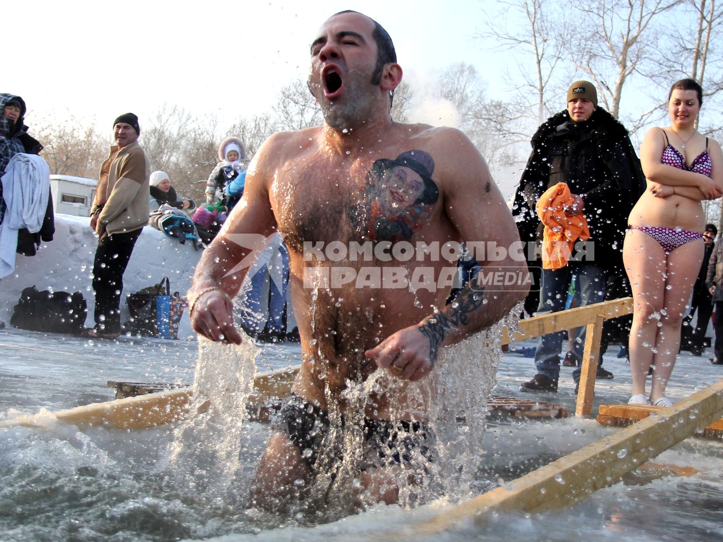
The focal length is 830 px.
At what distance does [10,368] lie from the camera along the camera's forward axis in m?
5.10

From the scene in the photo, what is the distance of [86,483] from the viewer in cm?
252

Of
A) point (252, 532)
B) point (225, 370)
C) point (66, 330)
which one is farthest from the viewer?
point (66, 330)

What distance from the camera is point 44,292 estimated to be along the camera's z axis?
7.96 metres

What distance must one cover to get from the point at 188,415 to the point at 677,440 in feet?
5.98

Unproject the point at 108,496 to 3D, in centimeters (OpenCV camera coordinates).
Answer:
(-71, 64, 239)

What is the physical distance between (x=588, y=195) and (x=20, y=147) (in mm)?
5054

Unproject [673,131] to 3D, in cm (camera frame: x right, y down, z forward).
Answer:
(191, -86, 499)

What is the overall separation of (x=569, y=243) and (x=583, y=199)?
37 cm

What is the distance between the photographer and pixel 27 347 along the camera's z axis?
6411 mm

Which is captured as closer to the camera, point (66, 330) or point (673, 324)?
point (673, 324)

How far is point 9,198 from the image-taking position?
747 centimetres

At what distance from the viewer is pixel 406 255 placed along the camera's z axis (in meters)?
2.63

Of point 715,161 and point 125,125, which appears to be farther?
point 125,125

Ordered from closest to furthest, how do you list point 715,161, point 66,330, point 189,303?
point 189,303 < point 715,161 < point 66,330

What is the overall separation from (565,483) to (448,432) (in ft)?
2.19

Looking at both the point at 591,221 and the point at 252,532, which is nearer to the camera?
the point at 252,532

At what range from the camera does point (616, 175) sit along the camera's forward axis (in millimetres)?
6118

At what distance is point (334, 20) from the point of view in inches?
107

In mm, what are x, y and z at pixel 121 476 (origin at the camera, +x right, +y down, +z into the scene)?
(-770, 663, 2725)

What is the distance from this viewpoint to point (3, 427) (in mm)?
2712

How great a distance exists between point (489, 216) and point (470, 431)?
784mm

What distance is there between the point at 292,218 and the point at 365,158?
308 millimetres
